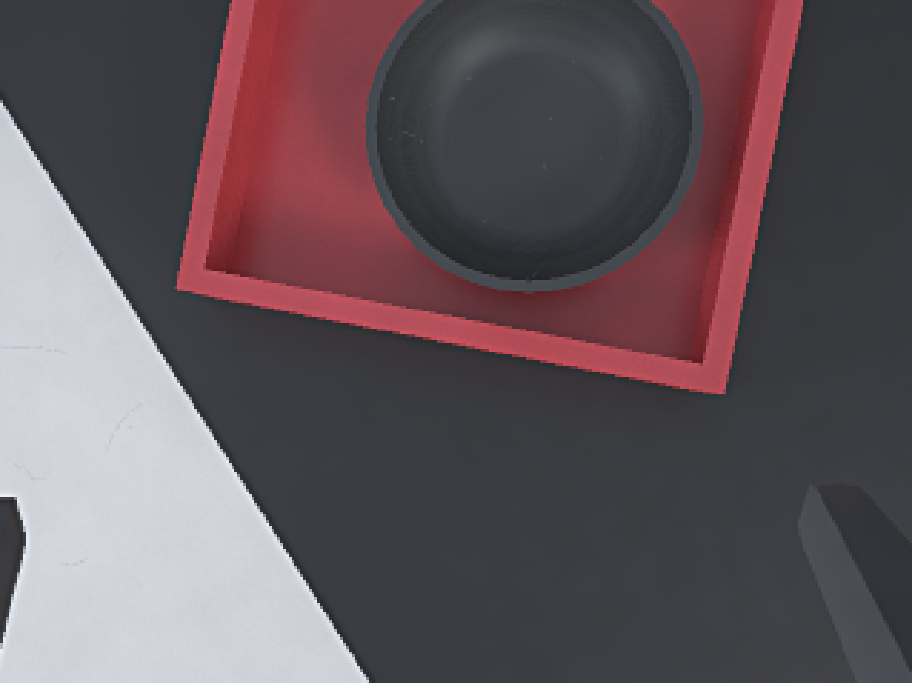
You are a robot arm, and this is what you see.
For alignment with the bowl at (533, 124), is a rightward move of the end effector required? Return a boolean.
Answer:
True
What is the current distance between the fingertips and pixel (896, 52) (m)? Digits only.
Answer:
0.250
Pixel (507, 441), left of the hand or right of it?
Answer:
right
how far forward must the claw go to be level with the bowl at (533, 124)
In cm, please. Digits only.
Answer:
19.7
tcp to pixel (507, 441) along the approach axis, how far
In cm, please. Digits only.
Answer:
14.8
